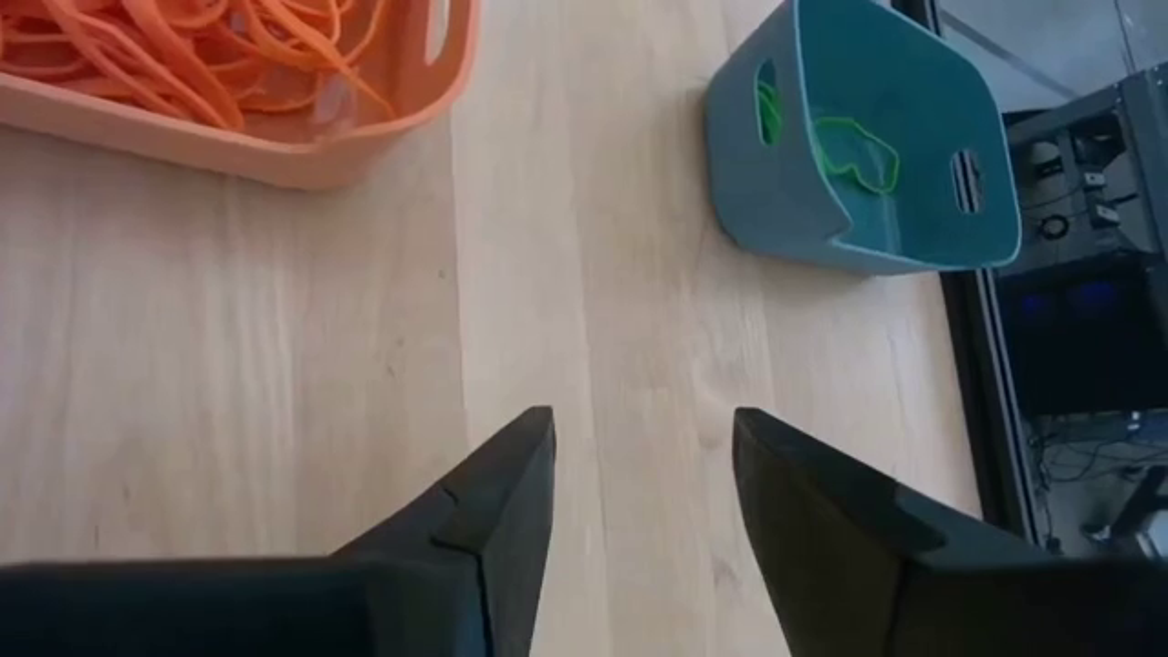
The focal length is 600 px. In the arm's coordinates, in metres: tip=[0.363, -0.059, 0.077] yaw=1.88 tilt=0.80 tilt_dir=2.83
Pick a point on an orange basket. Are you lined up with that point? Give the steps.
Orange basket: pixel (285, 154)
Where the gripper would land, going straight down: (479, 456)
Offset right in the picture ≈ -0.064 m
Offset up in the picture ≈ 0.060 m
Picture right, in the arm's axes = (cos(yaw), sin(yaw)) = (cos(1.88), sin(1.88)) = (-0.304, 0.953)
Picture up, in the arm's axes = (-sin(yaw), cos(yaw)) = (-0.953, -0.304)
Move = offset right * picture right + offset up * picture up = -0.064 * (-0.304, 0.953) + 0.060 * (-0.953, -0.304) = (-0.038, -0.079) m
New position = tip + move = (0.363, -0.059) + (-0.038, -0.079) = (0.325, -0.138) m
Distance to move = sqrt((-0.038)^2 + (-0.079)^2) = 0.088 m
Lined up (within 0.02 m)? 0.088 >= 0.02, so no
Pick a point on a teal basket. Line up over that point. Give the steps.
Teal basket: pixel (862, 181)
Where the gripper would land, going straight down: (479, 456)
Offset right in the picture ≈ 0.201 m
Offset up in the picture ≈ 0.147 m
Picture right, in the arm's axes = (cos(yaw), sin(yaw)) = (cos(1.88), sin(1.88)) = (-0.304, 0.953)
Picture up, in the arm's axes = (-sin(yaw), cos(yaw)) = (-0.953, -0.304)
Move = offset right * picture right + offset up * picture up = 0.201 * (-0.304, 0.953) + 0.147 * (-0.953, -0.304) = (-0.201, 0.147) m
New position = tip + move = (0.363, -0.059) + (-0.201, 0.147) = (0.162, 0.088) m
Distance to move = sqrt((-0.201)^2 + 0.147^2) = 0.249 m
Lined up before the move (within 0.02 m)? 0.249 >= 0.02, so no
